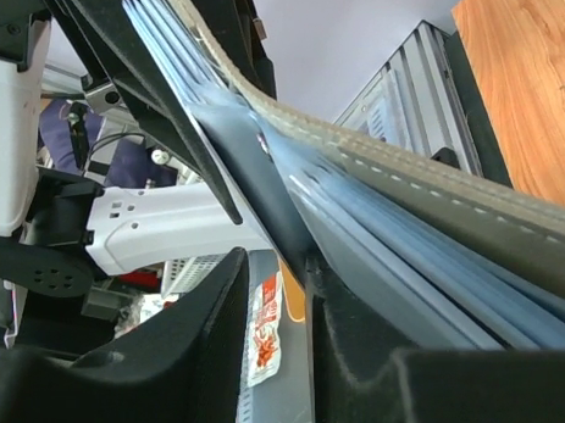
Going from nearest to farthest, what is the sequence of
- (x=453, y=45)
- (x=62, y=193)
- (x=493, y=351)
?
(x=493, y=351), (x=62, y=193), (x=453, y=45)

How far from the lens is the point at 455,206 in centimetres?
8.9

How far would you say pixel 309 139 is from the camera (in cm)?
10.0

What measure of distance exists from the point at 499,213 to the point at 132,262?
397 millimetres

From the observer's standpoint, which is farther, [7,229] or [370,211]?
[7,229]

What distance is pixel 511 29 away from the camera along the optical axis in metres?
0.50

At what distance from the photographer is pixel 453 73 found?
0.59m

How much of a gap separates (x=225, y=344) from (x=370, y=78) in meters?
0.67

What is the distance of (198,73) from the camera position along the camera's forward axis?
11.0cm

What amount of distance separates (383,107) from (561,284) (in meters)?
0.61

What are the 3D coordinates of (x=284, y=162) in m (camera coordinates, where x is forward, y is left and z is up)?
(0.108, -0.001, 0.010)

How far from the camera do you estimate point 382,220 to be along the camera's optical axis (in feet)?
0.32

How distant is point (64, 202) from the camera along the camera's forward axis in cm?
44.3

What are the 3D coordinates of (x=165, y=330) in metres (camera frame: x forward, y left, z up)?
(0.088, 0.019, -0.020)

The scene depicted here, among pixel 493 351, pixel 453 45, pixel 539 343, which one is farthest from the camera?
pixel 453 45

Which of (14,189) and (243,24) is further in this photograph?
(14,189)

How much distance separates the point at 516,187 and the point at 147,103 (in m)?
0.35

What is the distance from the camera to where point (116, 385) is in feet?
0.14

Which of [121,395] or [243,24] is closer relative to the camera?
[121,395]

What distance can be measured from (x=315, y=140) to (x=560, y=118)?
389mm

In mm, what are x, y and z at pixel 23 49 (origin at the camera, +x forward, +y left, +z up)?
(282, 139, 88)

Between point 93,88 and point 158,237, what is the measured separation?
0.23m

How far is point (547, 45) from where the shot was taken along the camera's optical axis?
0.45m
